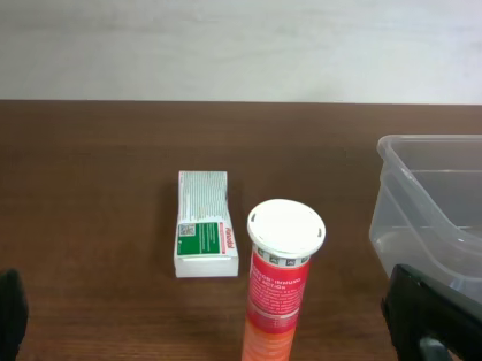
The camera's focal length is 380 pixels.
Input: Camera-to-white cap range in cm? Return JSON.
Output: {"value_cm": 16.2}
Input: Would lining up on the white cap mean heading right? Return JSON.
Output: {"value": true}
